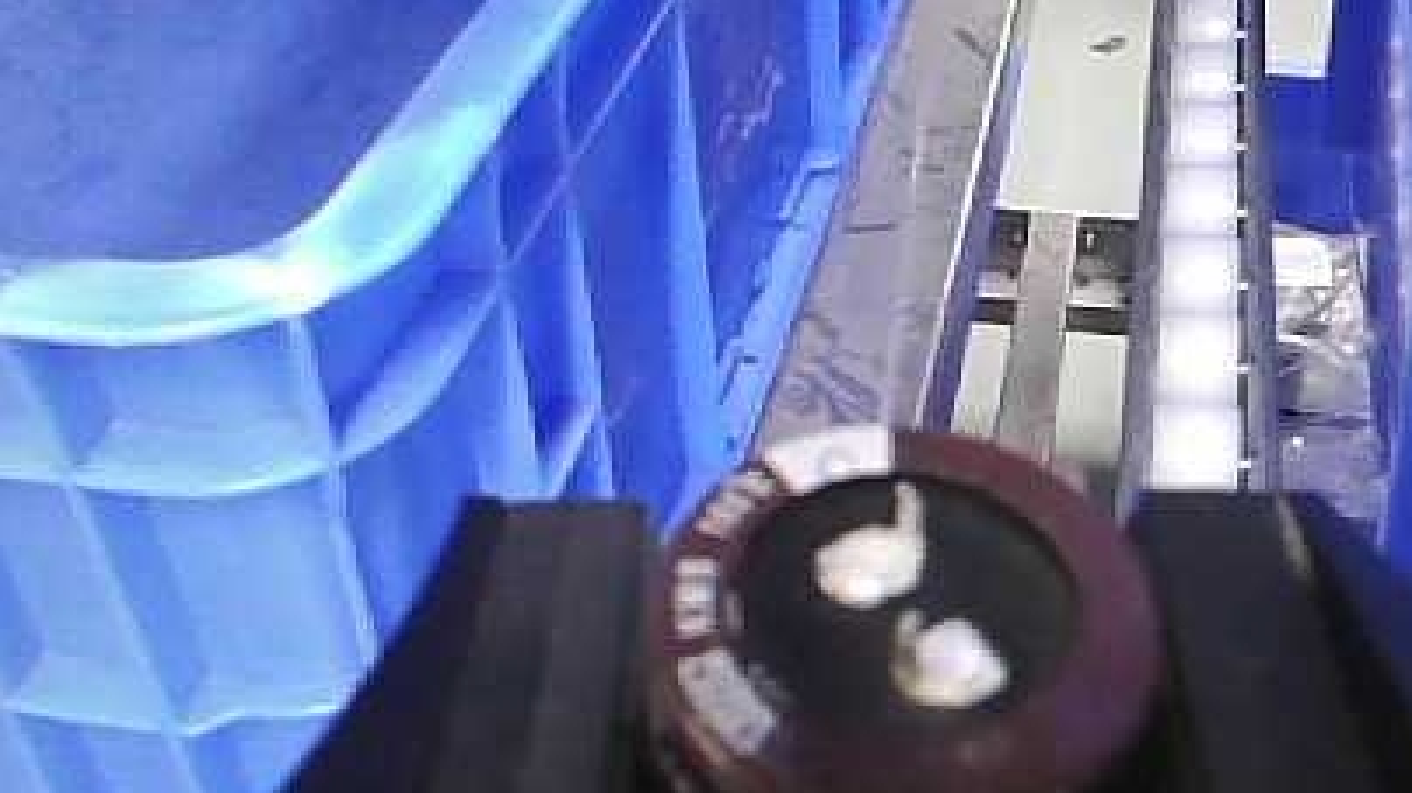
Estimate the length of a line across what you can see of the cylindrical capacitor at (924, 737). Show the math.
Actual size ≈ 2.4 cm
Endpoints: (658, 737), (1137, 737)
Apparent size = 1137 - 658 = 479 px
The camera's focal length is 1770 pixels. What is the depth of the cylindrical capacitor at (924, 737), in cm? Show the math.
Depth = focal length × actual size / apparent size = 1770 × 2.4 / 479 = 8.9 cm
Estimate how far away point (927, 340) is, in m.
0.434
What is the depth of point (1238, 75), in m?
0.597
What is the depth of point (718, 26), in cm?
37.6
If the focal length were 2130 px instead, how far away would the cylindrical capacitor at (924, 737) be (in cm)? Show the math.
Depth = focal length × actual size / apparent size = 2130 × 2.4 / 479 = 10.7 cm
